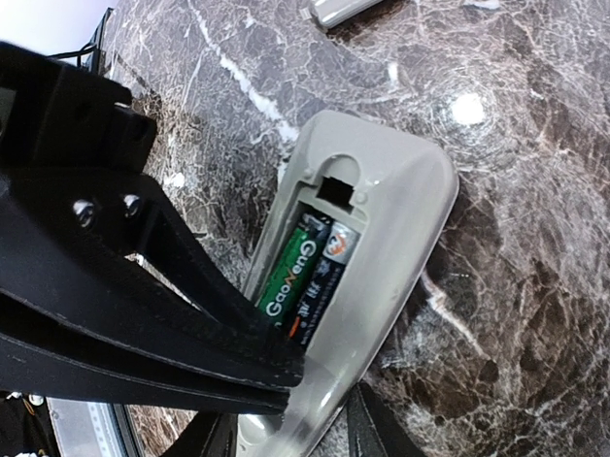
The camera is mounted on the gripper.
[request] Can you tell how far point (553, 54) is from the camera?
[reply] The camera is 7 cm from point (553, 54).
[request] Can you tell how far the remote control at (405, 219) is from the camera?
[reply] The camera is 8 cm from the remote control at (405, 219).
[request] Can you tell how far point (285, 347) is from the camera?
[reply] The camera is 8 cm from point (285, 347).
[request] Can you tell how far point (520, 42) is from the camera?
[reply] The camera is 7 cm from point (520, 42).
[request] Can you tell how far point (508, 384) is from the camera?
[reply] The camera is 7 cm from point (508, 384).
